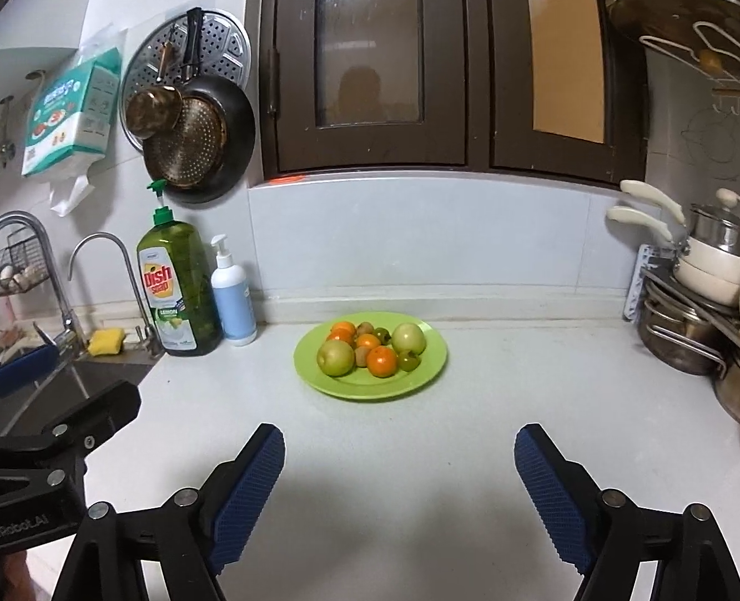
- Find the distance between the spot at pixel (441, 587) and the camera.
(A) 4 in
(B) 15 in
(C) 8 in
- C
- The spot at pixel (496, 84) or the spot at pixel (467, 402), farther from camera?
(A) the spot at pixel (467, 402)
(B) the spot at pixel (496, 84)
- B
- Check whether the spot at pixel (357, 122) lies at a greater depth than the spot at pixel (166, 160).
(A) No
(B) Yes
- B
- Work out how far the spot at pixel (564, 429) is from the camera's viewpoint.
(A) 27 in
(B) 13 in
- B
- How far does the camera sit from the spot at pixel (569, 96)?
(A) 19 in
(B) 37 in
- A
